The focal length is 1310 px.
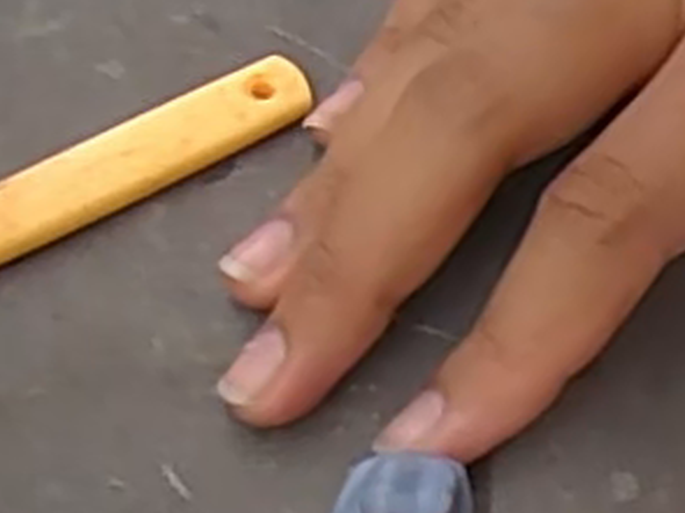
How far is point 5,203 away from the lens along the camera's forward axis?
186mm

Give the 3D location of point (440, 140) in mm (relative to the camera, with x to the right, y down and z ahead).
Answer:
(12, -15, 170)

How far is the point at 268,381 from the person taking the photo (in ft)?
0.57

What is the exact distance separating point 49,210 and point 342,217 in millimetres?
44

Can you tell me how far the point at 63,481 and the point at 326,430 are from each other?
0.04 meters

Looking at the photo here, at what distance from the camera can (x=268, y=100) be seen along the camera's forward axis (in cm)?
20.2

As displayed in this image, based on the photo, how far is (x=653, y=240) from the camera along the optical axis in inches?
6.69

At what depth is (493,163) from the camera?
0.17 metres

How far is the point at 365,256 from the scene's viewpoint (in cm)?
17.2

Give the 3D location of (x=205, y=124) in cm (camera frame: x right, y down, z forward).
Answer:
(-2.1, -2.0, 19.7)

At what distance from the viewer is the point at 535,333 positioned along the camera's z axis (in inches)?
6.78

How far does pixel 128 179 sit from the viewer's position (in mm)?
191

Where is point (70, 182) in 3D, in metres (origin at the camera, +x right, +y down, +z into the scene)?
(-0.040, -0.011, 0.189)

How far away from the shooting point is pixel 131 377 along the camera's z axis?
0.601 feet
